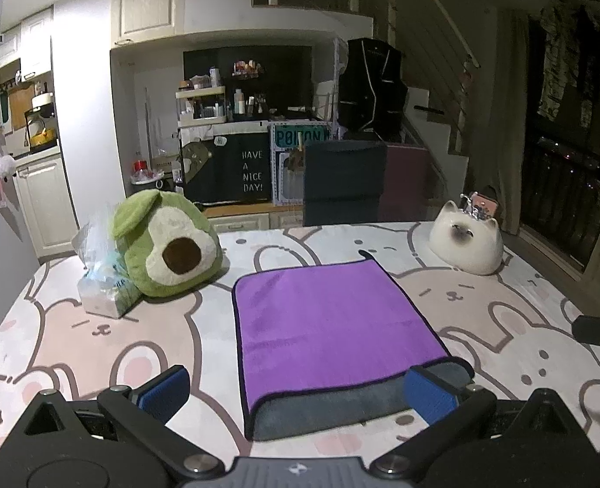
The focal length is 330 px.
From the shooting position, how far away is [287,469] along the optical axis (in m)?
0.05

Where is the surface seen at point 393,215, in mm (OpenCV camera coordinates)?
(652, -211, 2220)

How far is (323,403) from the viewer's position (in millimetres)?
332

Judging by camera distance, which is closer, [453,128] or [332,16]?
[332,16]

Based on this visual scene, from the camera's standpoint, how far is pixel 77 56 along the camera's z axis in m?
1.49

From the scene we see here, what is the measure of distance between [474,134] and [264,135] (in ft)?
6.70

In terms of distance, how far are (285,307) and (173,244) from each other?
216mm

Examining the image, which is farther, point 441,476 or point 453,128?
point 453,128

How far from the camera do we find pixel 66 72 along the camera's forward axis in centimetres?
151.3

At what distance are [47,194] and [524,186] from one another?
13.454ft

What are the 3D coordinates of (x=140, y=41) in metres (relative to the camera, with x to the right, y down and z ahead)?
(-0.970, -1.314, 1.572)

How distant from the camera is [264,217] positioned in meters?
2.33

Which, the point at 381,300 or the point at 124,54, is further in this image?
the point at 124,54

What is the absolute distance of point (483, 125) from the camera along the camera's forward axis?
2693mm

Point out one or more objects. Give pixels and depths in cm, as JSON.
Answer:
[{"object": "plastic-wrapped tissue pack", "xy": [101, 286], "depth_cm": 45.9}, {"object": "dark chair", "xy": [343, 183], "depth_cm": 140.9}, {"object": "white cat-shaped ceramic holder", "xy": [467, 245], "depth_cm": 61.5}, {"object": "green avocado plush", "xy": [166, 251], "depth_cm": 51.3}, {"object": "table", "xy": [79, 348], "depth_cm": 40.9}, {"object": "purple towel", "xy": [328, 318], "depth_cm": 49.2}]

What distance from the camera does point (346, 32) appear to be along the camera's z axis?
5.939ft

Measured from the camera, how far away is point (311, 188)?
4.528 ft

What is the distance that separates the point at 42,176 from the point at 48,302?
1.96m
